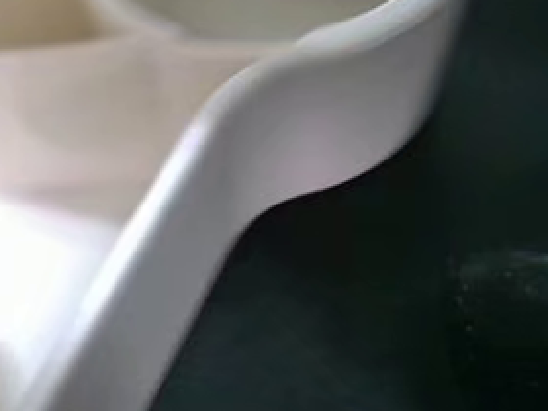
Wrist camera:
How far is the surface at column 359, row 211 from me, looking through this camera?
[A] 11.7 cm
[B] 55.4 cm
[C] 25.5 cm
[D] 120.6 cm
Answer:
A
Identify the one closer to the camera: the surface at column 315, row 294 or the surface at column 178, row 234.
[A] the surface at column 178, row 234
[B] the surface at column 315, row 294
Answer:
A
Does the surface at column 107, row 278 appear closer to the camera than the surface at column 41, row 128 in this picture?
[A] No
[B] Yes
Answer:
B
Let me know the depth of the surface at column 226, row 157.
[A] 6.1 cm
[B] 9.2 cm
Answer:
B
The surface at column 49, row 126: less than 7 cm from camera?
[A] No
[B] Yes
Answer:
A
